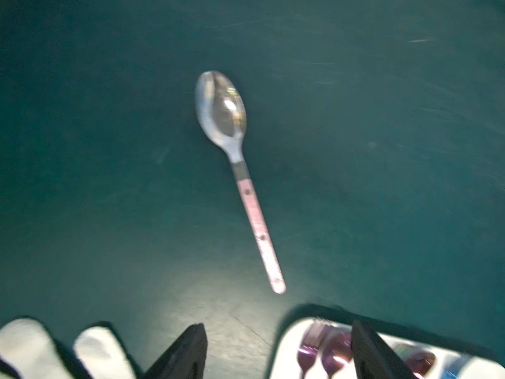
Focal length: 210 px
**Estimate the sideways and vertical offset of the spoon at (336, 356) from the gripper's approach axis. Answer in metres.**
0.061 to the right, 0.148 down

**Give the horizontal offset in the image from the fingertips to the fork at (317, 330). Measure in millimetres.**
42 to the right

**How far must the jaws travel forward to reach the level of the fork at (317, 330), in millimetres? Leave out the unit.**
83

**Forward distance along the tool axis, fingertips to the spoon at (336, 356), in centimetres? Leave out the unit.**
6.8

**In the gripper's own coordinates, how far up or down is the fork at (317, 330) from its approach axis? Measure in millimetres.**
132 down

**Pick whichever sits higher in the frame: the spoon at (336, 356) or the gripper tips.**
the gripper tips

